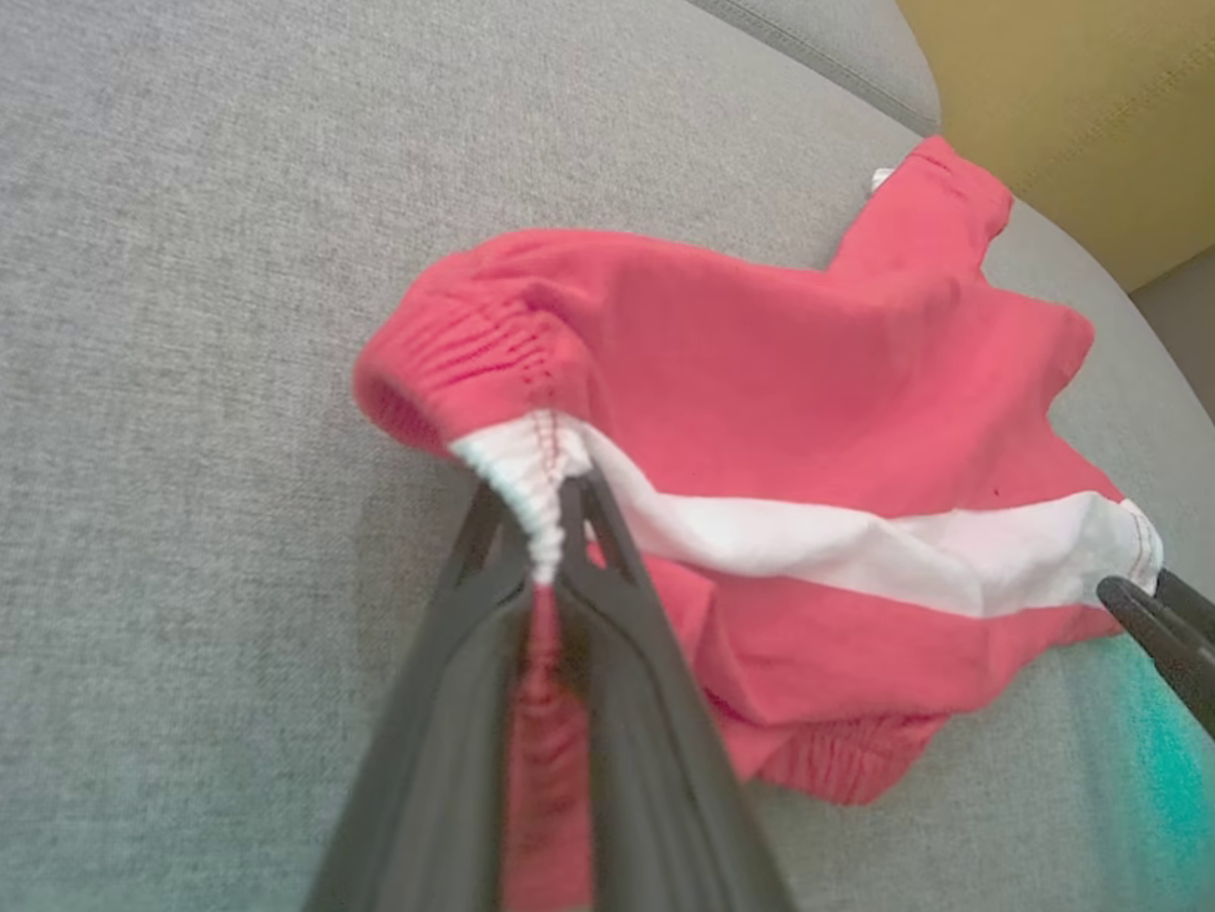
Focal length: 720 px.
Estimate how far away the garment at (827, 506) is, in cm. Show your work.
True size ≈ 12.3 cm
Endpoints: (642, 238), (968, 710)
Size in pixels = √((968 − 642)² + (710 − 238)²) = 574 px
Distance = focal length × true size ÷ size in pixels = 720 × 12.3 ÷ 574 = 15.4 cm
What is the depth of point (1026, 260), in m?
0.416
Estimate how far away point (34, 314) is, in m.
0.126
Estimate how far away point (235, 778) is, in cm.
11.4
